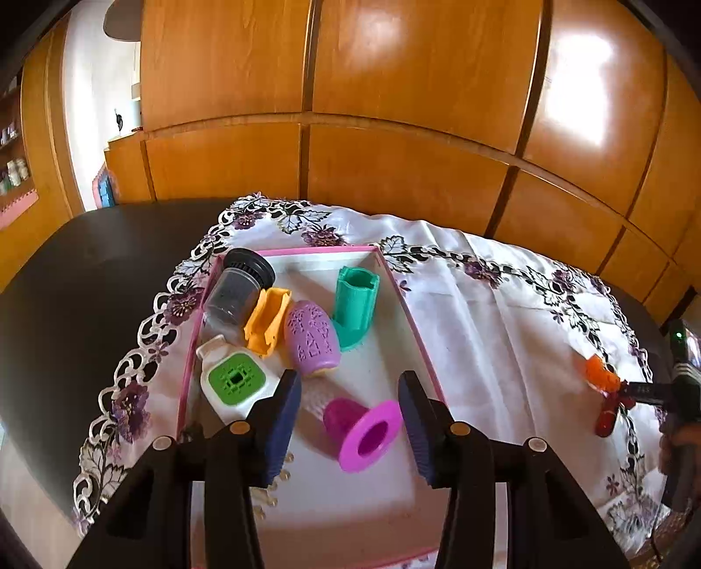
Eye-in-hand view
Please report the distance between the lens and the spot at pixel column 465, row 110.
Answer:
32.7 cm
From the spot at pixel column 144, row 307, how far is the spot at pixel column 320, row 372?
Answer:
23.0 cm
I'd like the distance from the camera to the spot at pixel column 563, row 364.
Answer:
25.7 cm
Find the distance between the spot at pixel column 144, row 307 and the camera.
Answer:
25.3 cm
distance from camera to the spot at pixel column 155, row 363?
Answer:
20.6 cm
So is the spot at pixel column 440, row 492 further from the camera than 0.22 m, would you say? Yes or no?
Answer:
No
